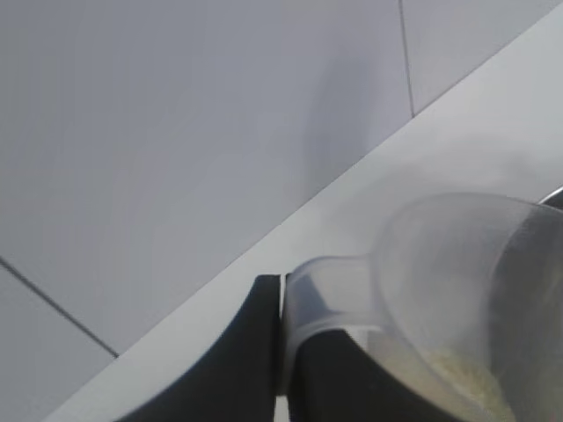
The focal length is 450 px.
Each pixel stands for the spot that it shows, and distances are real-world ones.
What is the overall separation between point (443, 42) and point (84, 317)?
1.449 ft

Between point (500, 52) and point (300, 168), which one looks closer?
point (300, 168)

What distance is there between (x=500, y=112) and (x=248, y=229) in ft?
0.950

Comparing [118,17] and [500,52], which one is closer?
[118,17]

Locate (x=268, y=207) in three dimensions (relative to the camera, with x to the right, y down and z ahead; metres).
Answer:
(-0.018, 0.008, 0.444)

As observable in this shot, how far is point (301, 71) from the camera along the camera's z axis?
0.388m

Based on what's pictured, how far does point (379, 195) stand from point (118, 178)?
0.808ft

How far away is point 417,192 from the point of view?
0.435 metres

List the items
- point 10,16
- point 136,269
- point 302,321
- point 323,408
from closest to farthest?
1. point 323,408
2. point 302,321
3. point 10,16
4. point 136,269

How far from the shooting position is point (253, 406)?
2.51 inches

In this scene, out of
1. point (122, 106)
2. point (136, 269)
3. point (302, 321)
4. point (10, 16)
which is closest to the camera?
point (302, 321)

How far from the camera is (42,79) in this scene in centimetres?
26.7

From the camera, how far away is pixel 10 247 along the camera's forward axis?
31.0 cm

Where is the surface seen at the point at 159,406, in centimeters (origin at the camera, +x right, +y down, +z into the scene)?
(-1.8, 2.9, 6.4)

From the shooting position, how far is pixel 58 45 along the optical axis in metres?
0.263

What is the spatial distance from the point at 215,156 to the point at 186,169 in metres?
0.028

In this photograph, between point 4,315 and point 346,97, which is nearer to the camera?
point 4,315

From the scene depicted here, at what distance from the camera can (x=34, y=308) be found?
342 mm

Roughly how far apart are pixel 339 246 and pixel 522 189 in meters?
0.165

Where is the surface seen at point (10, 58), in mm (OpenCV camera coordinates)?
(-152, -78, 252)

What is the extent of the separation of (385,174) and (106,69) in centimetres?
28.9

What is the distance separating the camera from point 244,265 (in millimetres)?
446

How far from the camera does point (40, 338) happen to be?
1.171 feet
